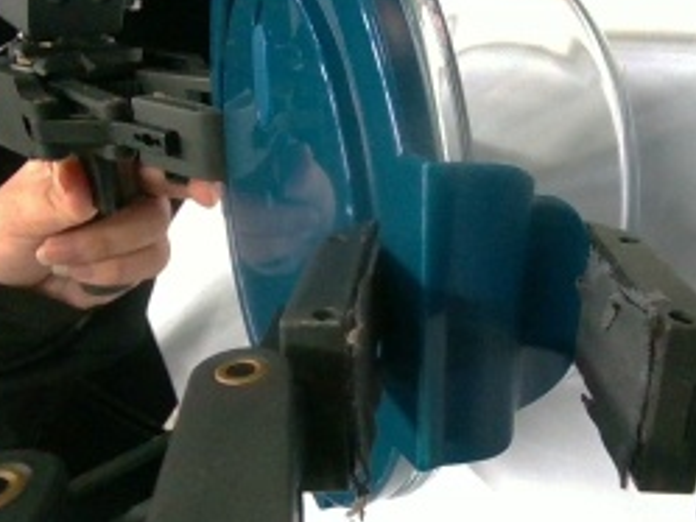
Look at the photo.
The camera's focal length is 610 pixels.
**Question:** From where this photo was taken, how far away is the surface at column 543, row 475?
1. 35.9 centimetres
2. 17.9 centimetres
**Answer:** 2

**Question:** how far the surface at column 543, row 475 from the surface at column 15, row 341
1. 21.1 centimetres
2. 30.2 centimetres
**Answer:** 2

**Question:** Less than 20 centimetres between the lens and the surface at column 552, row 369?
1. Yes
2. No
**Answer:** 1

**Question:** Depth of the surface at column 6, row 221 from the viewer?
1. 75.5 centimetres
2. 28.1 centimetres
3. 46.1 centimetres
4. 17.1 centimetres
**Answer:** 2

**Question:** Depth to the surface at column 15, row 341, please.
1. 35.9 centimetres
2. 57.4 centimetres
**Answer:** 1

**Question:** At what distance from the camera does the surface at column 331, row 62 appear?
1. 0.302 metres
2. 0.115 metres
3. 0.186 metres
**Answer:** 2

